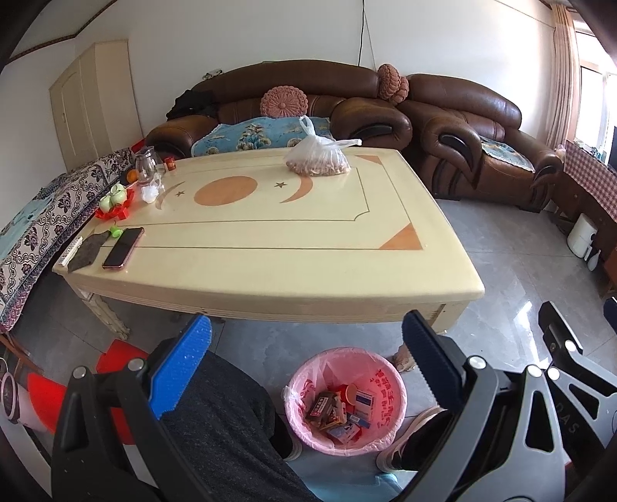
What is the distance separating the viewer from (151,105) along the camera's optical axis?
188.9cm

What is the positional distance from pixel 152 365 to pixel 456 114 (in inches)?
88.98

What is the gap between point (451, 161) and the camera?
128.0cm

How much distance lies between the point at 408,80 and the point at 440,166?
929mm

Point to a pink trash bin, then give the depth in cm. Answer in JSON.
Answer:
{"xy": [304, 409], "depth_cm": 50.6}

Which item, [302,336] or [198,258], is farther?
[302,336]

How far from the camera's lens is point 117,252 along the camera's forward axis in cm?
47.6

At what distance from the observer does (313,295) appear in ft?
1.312

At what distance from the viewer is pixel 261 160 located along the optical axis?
0.884 metres

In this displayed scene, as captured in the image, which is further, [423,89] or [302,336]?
[423,89]

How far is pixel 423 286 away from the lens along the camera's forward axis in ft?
1.295

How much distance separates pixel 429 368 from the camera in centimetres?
8.2

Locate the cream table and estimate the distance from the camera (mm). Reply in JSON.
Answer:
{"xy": [270, 270], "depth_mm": 445}

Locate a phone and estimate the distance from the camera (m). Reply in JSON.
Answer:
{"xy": [123, 247], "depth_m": 0.492}

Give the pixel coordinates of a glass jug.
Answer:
[146, 164]

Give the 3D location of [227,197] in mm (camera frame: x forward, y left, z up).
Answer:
(669, 243, 153)

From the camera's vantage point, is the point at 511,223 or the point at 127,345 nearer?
the point at 127,345

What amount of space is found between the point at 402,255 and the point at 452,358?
0.412 m

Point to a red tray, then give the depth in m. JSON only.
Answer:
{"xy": [122, 213], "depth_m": 0.622}

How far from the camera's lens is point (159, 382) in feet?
0.207

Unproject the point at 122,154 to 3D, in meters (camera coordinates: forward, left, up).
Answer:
(1.477, 1.630, 0.824)

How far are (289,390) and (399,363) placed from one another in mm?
410
